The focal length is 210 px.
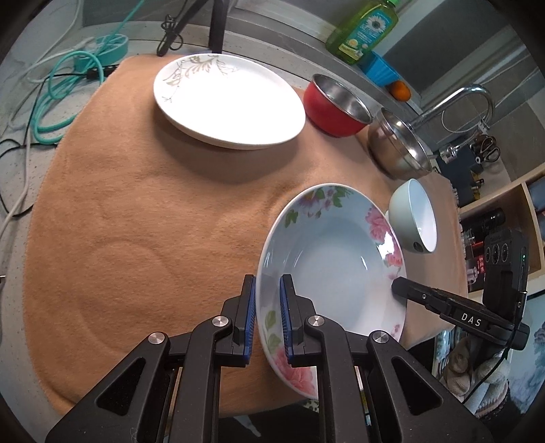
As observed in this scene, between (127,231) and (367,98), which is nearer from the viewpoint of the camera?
(127,231)

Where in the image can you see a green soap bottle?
[360,30]

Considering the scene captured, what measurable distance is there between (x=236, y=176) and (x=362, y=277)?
0.156 meters

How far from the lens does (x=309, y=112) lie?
262mm

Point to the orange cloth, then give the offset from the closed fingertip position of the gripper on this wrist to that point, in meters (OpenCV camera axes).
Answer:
[136, 211], offset (-0.107, -0.046, 0.014)

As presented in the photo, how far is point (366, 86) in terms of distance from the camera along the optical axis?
40.6cm

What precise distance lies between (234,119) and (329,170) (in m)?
0.131

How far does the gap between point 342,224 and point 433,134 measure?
2.509 feet

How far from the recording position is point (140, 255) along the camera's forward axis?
13.7cm

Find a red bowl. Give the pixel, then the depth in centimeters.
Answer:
(336, 105), 22.2 centimeters

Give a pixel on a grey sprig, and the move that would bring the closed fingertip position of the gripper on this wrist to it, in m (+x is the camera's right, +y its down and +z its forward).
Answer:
(203,64), offset (-0.086, -0.249, 0.077)

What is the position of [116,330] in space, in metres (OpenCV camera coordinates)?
(-0.113, 0.078, 0.110)

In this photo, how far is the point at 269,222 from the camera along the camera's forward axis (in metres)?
0.191

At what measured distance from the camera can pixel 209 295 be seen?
15.1 cm

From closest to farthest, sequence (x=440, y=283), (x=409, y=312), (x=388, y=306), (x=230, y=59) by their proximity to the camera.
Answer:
(x=388, y=306)
(x=230, y=59)
(x=409, y=312)
(x=440, y=283)

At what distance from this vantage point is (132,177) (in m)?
0.149

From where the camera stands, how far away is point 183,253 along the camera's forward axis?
0.499ft

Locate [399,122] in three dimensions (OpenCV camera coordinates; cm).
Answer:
(26.2, -20.9, 32.3)

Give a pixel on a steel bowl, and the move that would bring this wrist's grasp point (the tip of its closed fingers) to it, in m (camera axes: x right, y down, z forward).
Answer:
(398, 150), offset (0.198, -0.151, 0.130)

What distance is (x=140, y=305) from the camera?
0.412 ft

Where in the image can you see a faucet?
(444, 103)

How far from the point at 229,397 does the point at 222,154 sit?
22.1cm

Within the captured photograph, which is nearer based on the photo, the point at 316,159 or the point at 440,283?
the point at 316,159
